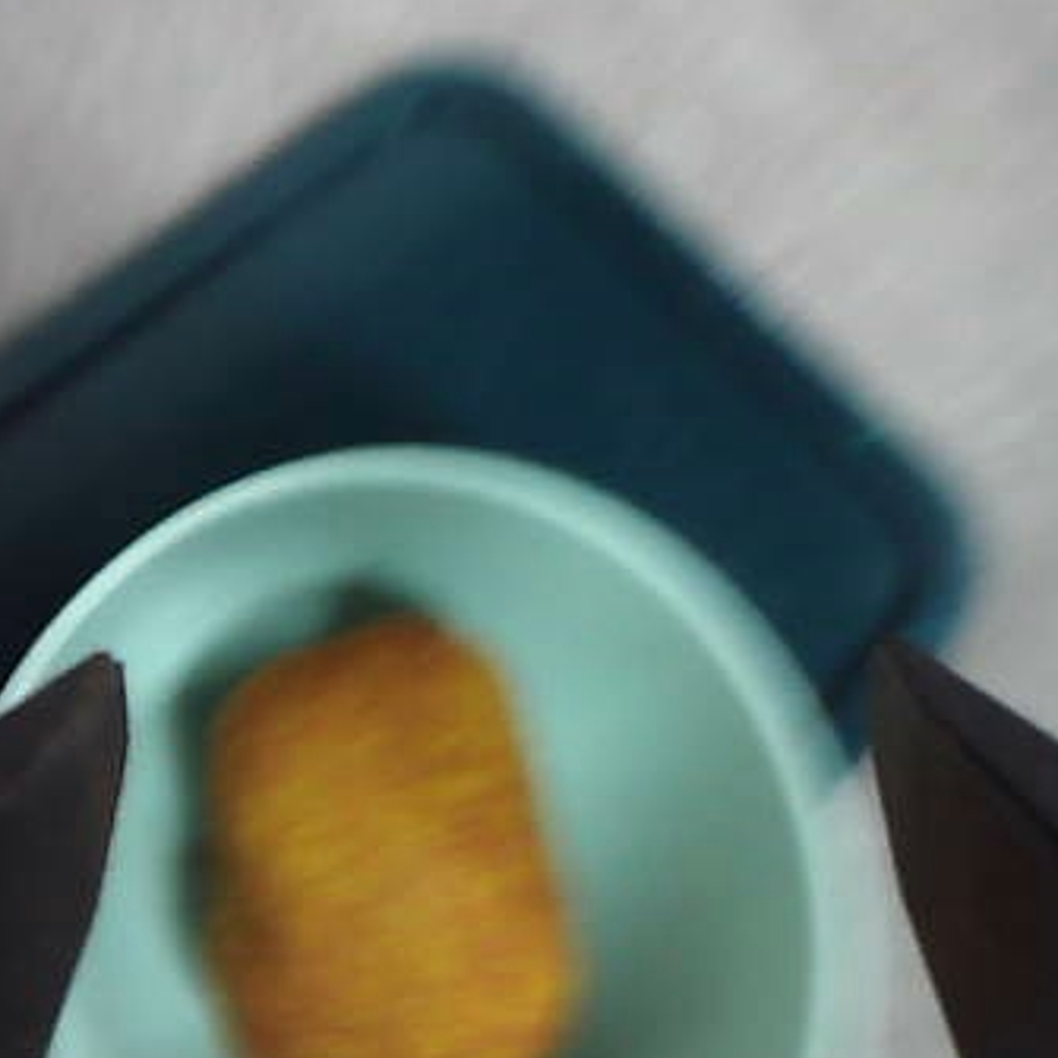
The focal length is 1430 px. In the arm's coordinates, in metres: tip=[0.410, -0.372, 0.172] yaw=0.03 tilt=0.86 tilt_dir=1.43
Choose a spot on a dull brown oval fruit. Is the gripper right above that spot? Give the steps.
Dull brown oval fruit: pixel (393, 958)
Where the gripper would land: (380, 859)
Offset right in the picture ~ 0.003 m
Offset up in the picture ~ -0.013 m
Picture right, in the arm's axes = (cos(yaw), sin(yaw)) = (cos(0.03), sin(0.03)) = (1.000, 0.030)
Picture up, in the arm's axes = (-sin(yaw), cos(yaw)) = (-0.030, 1.000)
Move = offset right * picture right + offset up * picture up = 0.003 * (1.000, 0.030) + (-0.013) * (-0.030, 1.000) = (0.003, -0.013) m
New position = tip + move = (0.410, -0.372) + (0.003, -0.013) = (0.413, -0.385) m
Length of the move = sqrt(0.003**2 + (-0.013)**2) = 0.013 m
Lined up (within 0.02 m)? 0.013 < 0.02, so yes
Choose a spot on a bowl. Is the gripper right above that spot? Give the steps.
Bowl: pixel (721, 892)
Where the gripper would land: (380, 859)
Offset right in the picture ~ 0.052 m
Offset up in the picture ~ -0.004 m
Picture right, in the arm's axes = (cos(yaw), sin(yaw)) = (cos(0.03), sin(0.03)) = (1.000, 0.030)
Picture up, in the arm's axes = (-sin(yaw), cos(yaw)) = (-0.030, 1.000)
Move = offset right * picture right + offset up * picture up = 0.052 * (1.000, 0.030) + (-0.004) * (-0.030, 1.000) = (0.052, -0.002) m
New position = tip + move = (0.410, -0.372) + (0.052, -0.002) = (0.462, -0.374) m
Length of the move = sqrt(0.052**2 + (-0.002)**2) = 0.052 m
Lined up (within 0.02 m)? 0.052 >= 0.02, so no
